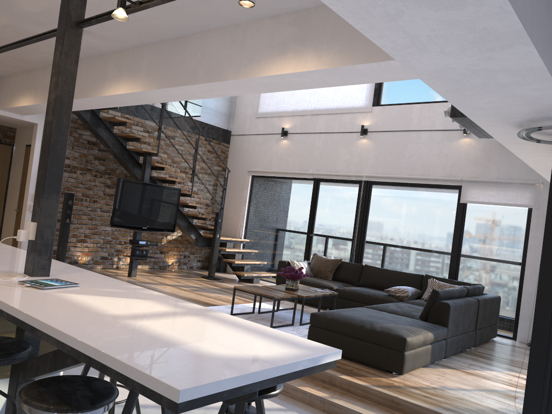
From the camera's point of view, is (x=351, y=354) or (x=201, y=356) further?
(x=351, y=354)

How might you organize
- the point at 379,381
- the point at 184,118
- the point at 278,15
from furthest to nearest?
the point at 184,118 > the point at 379,381 > the point at 278,15

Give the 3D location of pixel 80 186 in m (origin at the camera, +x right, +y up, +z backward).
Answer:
(-3.13, 0.44, -7.64)

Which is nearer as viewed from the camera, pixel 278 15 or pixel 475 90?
pixel 475 90

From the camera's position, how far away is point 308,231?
28.5 feet

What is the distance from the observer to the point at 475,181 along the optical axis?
688 centimetres

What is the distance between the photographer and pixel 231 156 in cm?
1006

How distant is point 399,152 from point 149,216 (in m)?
4.12

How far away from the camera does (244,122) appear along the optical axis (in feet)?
32.5

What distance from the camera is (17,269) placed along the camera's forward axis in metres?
2.77

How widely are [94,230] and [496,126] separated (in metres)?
6.47

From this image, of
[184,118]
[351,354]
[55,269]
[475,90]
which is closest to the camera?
[475,90]

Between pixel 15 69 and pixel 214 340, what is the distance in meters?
5.75

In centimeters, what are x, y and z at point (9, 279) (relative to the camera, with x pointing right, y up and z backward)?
(-136, -33, -243)

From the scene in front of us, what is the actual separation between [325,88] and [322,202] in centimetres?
207

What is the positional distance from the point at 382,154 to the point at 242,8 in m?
4.86

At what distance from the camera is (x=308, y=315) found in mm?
6253

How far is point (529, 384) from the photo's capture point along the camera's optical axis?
3.09 m

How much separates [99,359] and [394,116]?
23.2ft

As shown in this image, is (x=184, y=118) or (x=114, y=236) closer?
(x=114, y=236)

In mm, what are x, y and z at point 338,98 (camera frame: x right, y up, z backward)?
(1107, 2061, -8496)

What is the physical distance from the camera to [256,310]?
6.14 meters

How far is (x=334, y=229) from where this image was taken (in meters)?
8.40
